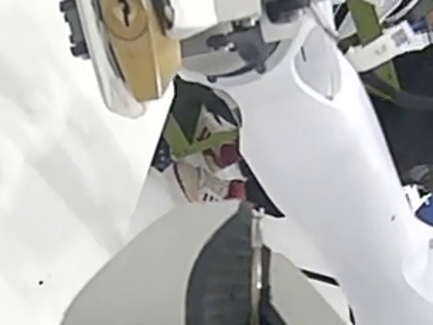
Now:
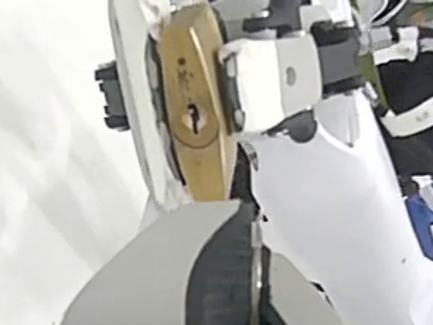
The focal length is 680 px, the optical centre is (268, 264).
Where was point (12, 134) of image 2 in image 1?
[9, 99]
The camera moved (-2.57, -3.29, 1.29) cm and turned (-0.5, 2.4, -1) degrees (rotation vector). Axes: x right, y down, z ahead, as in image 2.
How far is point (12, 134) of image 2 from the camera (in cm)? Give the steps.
Match in image 1: (9, 99)
Lens distortion: small
With the camera's turn undone = (9, 99) rotated by (0.5, -2.4, 1) degrees = (-22, 85)
Parallax in y = 85 − 134 = -49 px
Pixels from centre = 85 − 264 = -179 px
Depth = (focal length × move down − pixels from centre × move ahead) / parallax = (680 × (-3.29) − (-179) × 1.29) / (-49) = (-2237.2 − (-230.91)) / (-49) = -2006.29 / (-49) = 40.9 cm
